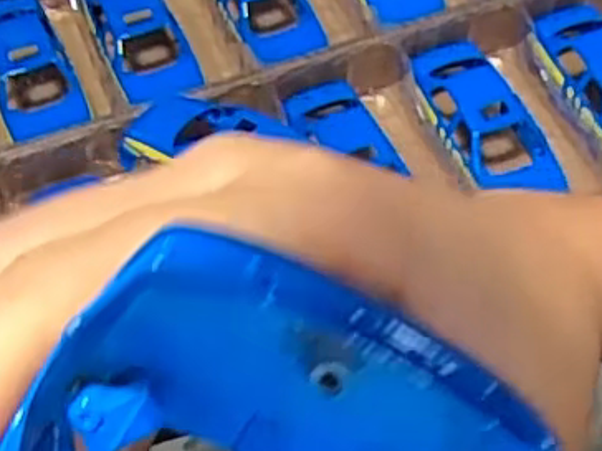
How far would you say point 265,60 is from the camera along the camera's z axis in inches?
22.41

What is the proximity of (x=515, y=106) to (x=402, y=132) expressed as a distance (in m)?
0.076

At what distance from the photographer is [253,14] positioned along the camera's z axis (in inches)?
25.35

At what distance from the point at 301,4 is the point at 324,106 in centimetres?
8.7

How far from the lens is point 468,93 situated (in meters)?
0.560

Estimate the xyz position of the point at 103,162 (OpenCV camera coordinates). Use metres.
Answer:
(-0.116, -0.037, 0.580)

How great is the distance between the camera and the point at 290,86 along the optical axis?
0.569 meters

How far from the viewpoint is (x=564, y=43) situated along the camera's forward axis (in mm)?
600

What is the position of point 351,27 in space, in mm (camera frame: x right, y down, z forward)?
(32, -126, 633)

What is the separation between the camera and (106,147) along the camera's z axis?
1.822 feet

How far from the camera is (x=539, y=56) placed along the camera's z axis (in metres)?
0.595

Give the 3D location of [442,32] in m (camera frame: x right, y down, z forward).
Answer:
(0.083, -0.114, 0.590)

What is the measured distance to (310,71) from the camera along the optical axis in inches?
22.55

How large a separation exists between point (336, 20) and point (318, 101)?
3.73 inches

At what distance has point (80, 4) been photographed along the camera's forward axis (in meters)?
0.615
